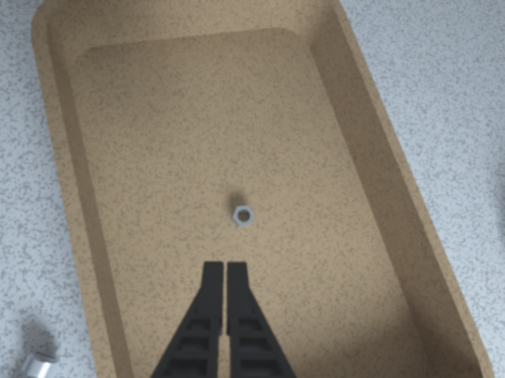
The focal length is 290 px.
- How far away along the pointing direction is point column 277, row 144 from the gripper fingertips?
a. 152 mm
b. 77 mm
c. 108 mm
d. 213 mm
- c.
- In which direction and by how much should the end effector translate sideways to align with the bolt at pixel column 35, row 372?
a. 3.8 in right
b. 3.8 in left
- b.
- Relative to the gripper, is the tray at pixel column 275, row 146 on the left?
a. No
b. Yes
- a.
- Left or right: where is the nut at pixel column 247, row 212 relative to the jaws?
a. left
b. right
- b.
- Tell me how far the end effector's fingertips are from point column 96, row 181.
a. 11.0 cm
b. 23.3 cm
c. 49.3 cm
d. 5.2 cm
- a.
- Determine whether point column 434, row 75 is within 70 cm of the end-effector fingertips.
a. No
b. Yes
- b.
